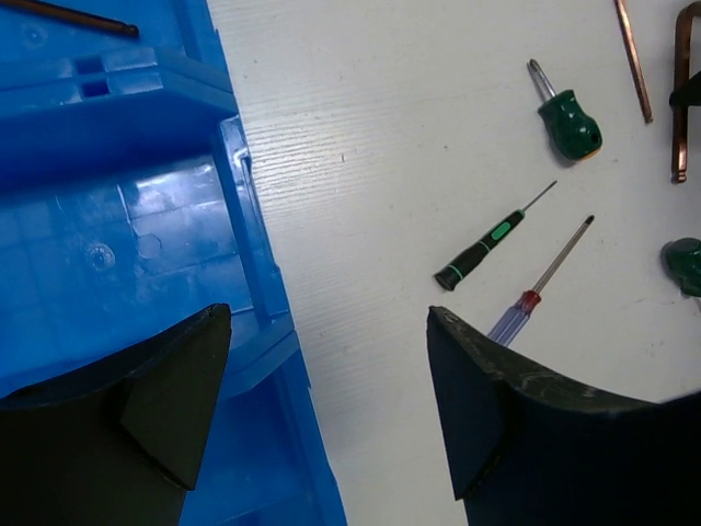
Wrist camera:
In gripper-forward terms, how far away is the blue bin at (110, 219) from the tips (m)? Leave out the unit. 0.131
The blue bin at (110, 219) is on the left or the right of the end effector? left
